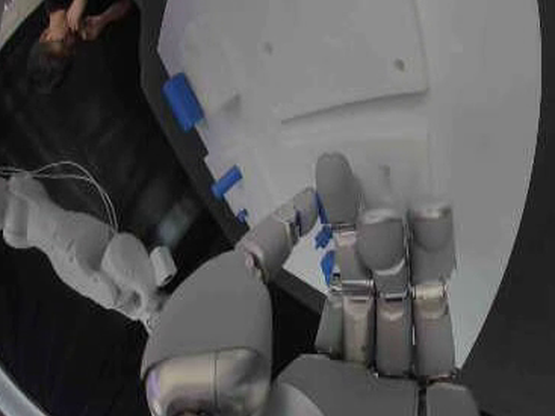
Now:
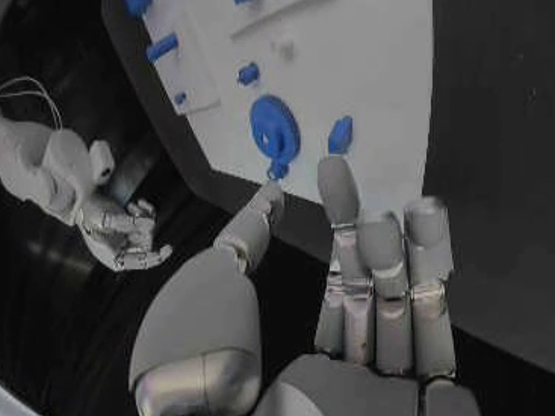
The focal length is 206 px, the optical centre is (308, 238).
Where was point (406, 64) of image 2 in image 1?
[477, 283]
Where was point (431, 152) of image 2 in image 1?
[484, 327]
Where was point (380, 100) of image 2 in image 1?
[449, 296]
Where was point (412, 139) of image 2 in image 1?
[470, 321]
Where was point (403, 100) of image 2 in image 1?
[468, 301]
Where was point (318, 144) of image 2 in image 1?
hidden
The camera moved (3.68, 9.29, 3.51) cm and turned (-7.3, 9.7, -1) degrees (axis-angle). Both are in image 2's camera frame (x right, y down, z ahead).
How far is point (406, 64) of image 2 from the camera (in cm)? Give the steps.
Match in image 1: (477, 283)
Lens distortion: too large to triangulate
Estimated depth: about 9.6 cm
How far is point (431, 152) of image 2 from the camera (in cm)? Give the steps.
Match in image 1: (484, 327)
Lens distortion: too large to triangulate
Estimated depth: about 12.5 cm
